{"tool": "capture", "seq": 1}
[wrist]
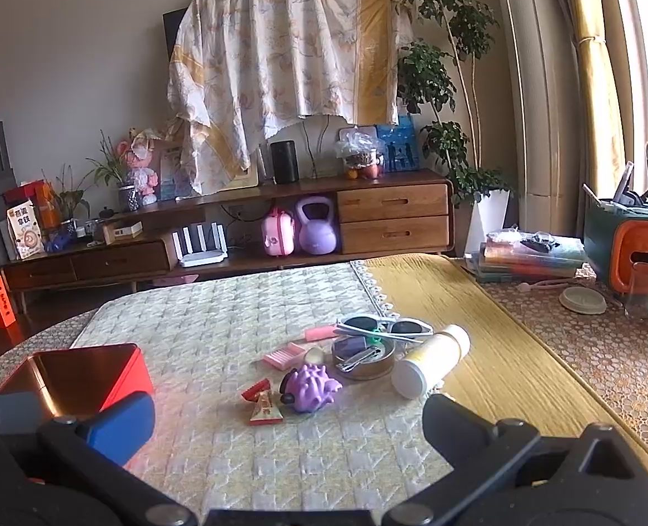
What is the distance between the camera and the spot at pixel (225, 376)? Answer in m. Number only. 0.5
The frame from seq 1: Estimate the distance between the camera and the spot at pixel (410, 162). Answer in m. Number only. 2.0
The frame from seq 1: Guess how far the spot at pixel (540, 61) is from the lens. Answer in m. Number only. 1.5
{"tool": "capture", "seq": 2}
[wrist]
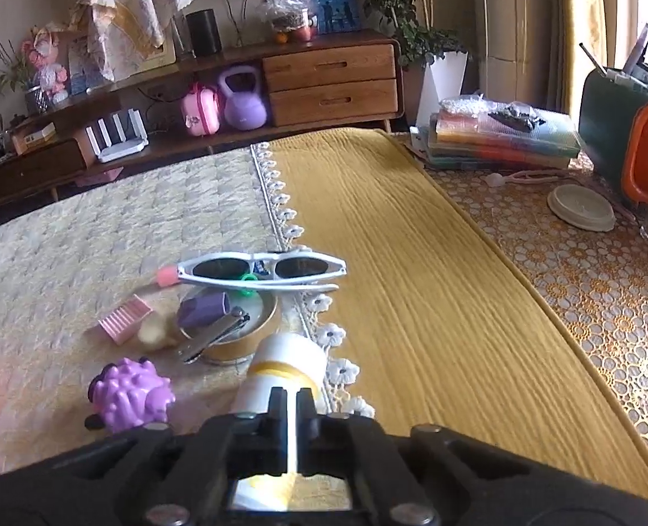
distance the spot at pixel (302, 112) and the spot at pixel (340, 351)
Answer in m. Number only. 1.4
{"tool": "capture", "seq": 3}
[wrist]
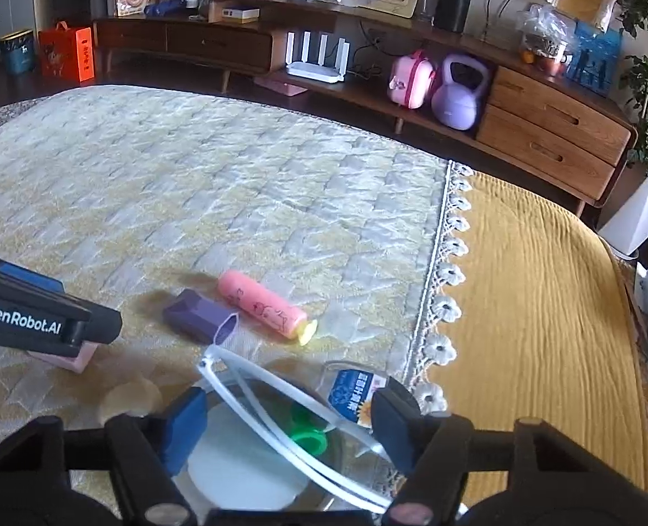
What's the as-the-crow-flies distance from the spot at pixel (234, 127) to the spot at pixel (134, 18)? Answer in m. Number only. 1.8
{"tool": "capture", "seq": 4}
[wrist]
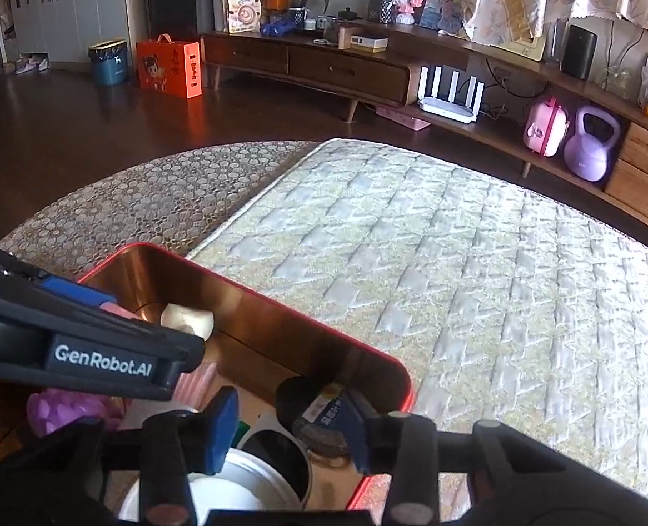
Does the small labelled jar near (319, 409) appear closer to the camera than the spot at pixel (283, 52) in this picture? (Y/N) Y
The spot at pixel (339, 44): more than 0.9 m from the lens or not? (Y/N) Y
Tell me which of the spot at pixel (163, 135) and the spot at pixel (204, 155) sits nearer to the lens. spot at pixel (204, 155)
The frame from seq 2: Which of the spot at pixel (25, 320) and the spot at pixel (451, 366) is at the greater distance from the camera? spot at pixel (25, 320)
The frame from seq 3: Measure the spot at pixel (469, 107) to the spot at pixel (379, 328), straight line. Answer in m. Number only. 1.3
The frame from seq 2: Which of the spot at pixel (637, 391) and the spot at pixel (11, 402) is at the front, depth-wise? spot at pixel (637, 391)
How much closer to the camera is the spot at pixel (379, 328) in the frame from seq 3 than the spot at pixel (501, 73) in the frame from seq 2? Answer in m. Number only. 1.2
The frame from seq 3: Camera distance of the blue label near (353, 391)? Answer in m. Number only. 0.2
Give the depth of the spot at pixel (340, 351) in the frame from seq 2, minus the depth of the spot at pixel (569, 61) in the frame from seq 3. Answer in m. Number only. -0.9
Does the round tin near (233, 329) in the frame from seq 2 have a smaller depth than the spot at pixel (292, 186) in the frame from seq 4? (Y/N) Y
